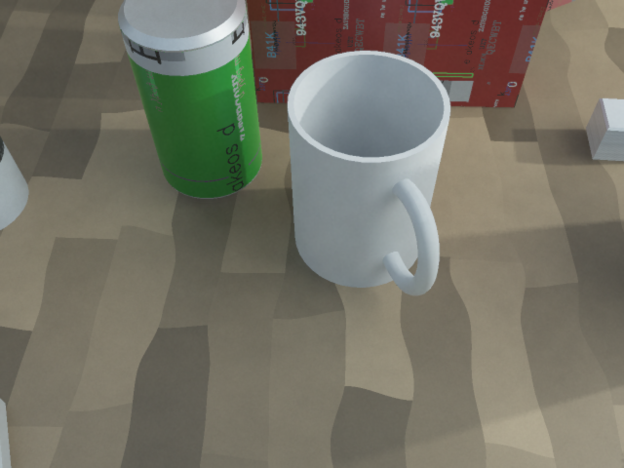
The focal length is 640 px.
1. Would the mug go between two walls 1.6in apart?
no
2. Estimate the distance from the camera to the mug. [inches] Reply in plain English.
The camera depth at the mug is 11.8in.
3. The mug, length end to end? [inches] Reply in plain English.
The physical length of the mug comes to roughly 5.1in.
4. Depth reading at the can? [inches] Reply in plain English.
In this image, the depth of the can is roughly 13.2in.
